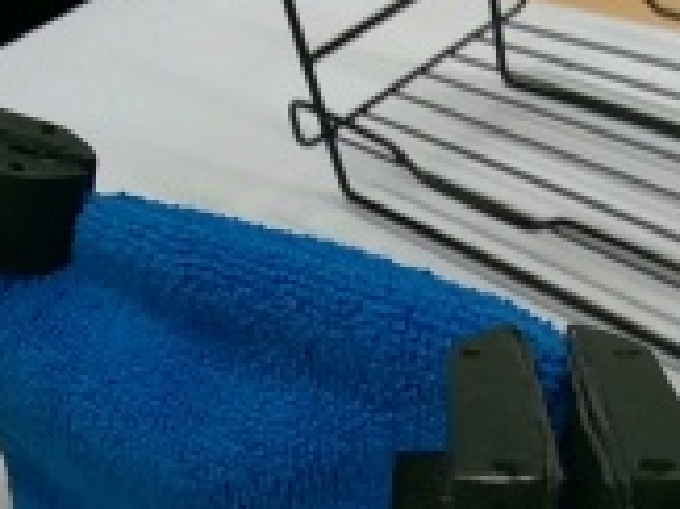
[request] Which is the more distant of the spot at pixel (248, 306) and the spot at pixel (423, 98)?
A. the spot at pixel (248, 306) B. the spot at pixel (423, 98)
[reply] B
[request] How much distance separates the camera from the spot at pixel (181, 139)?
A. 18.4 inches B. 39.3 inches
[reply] A
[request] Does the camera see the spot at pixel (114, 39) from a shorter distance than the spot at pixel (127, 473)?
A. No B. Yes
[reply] A
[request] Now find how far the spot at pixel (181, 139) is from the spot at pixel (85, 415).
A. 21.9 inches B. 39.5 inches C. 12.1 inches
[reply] C
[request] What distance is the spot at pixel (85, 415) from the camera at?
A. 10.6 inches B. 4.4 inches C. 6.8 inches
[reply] C
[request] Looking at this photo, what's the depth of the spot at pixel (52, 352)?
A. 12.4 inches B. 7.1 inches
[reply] B
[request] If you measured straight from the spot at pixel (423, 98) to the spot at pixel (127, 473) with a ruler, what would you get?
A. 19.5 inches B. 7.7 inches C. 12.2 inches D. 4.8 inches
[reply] C
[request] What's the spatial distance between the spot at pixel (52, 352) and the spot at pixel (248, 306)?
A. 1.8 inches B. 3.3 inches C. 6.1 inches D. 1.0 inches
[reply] A
